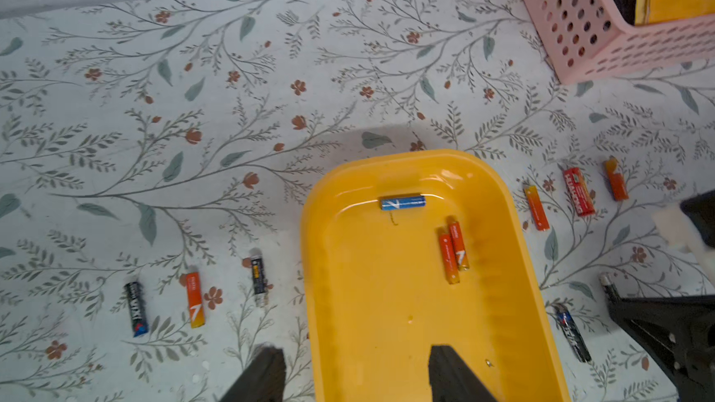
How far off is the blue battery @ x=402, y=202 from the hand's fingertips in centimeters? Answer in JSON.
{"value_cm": 17.6}

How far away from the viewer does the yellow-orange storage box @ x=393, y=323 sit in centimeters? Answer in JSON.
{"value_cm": 24.3}

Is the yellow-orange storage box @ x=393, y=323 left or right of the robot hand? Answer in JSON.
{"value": "right"}

